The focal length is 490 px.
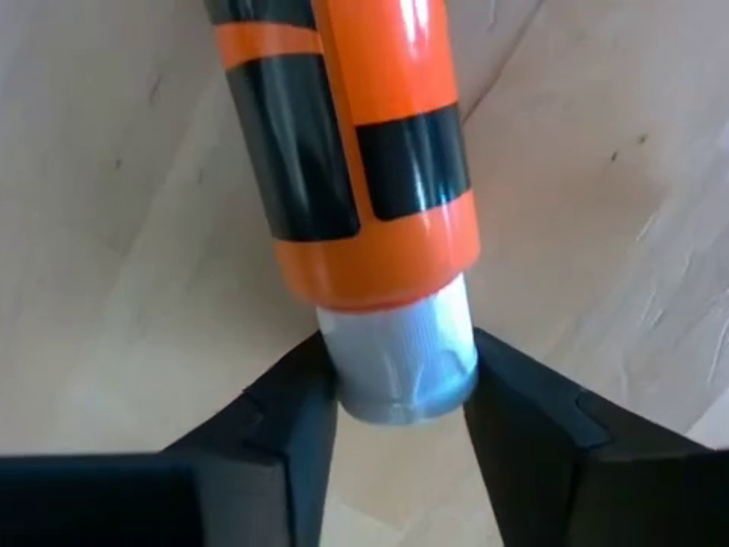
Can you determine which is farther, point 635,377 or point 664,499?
point 635,377

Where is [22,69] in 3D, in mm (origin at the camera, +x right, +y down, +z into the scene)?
(-62, -37, 88)

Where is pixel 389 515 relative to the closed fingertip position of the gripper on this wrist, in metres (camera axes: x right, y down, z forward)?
(-0.004, 0.043, 0.013)

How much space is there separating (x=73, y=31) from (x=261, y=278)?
0.056 metres

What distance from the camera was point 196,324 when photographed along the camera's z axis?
0.105 m

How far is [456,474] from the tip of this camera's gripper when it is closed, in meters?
0.035

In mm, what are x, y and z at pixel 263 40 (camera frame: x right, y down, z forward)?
(-13, -31, 64)

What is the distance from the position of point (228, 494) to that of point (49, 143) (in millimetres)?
83

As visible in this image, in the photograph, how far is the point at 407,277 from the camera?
0.241 ft

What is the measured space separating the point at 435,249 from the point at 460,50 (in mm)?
41

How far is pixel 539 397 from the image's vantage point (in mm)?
72

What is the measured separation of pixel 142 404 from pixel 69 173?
52 mm

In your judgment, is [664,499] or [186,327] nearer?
[664,499]

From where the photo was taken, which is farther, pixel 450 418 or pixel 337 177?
pixel 450 418

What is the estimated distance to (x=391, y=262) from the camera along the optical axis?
0.237 ft

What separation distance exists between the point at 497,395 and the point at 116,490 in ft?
0.203

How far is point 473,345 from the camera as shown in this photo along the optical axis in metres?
0.089

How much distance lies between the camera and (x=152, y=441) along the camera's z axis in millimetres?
114

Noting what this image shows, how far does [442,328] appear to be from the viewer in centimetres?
8.1

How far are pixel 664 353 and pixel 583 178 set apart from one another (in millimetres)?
46

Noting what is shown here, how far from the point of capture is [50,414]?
0.363 ft

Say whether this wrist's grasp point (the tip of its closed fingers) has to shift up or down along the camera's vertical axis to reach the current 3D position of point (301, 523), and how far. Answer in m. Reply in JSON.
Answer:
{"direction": "down", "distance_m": 0.018}

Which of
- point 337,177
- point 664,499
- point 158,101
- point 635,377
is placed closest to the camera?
point 664,499

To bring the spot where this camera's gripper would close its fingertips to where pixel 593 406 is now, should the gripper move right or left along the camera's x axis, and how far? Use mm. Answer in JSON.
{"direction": "right", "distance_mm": 22}

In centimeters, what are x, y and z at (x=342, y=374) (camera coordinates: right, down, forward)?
(-0.4, 1.8, 8.7)

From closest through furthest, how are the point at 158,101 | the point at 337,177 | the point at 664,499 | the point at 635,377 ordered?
the point at 664,499, the point at 337,177, the point at 158,101, the point at 635,377

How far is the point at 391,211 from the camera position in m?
0.070
